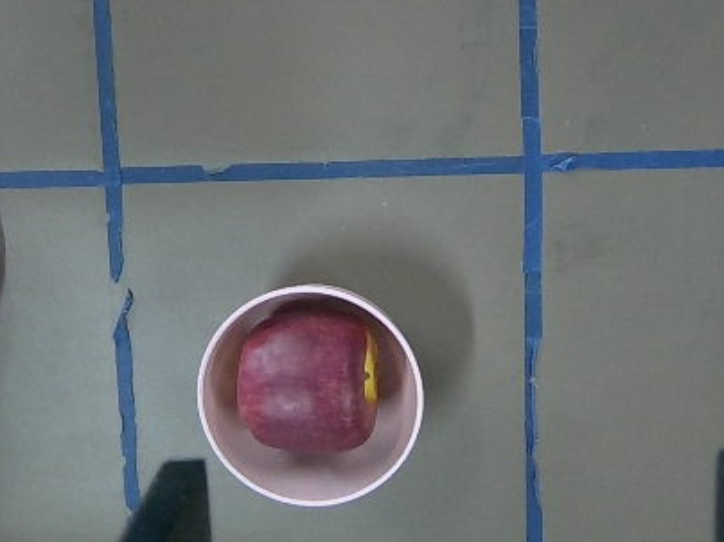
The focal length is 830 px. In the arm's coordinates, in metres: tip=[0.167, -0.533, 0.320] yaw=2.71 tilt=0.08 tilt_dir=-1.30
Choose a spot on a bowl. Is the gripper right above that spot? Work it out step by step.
Bowl: pixel (293, 478)
Going straight down, the gripper lands at: (452, 252)
Gap right in the image ≈ -0.088 m
Gap up in the image ≈ -0.118 m
Image right, in the arm's axes = (cos(yaw), sin(yaw)) = (cos(2.71), sin(2.71)) = (-0.908, 0.418)
Image up, in the arm's axes = (-sin(yaw), cos(yaw)) = (-0.418, -0.908)
Move = gap right × image right + gap up × image up = -0.088 × (-0.908, 0.418) + (-0.118) × (-0.418, -0.908) = (0.129, 0.070) m
New position = tip + move = (0.167, -0.533) + (0.129, 0.070) = (0.296, -0.463) m
Distance to move = √(0.129² + 0.070²) = 0.147 m
Lined up (within 0.02 m)? 0.147 ≥ 0.02, so no
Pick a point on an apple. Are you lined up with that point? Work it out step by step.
Apple: pixel (306, 377)
Going straight down, the gripper lands at: (452, 252)
Gap right in the image ≈ -0.077 m
Gap up in the image ≈ -0.057 m
Image right, in the arm's axes = (cos(yaw), sin(yaw)) = (cos(2.71), sin(2.71)) = (-0.908, 0.418)
Image up, in the arm's axes = (-sin(yaw), cos(yaw)) = (-0.418, -0.908)
Move = gap right × image right + gap up × image up = -0.077 × (-0.908, 0.418) + (-0.057) × (-0.418, -0.908) = (0.094, 0.020) m
New position = tip + move = (0.167, -0.533) + (0.094, 0.020) = (0.261, -0.513) m
Distance to move = √(0.094² + 0.020²) = 0.096 m
Lined up (within 0.02 m)? 0.096 ≥ 0.02, so no
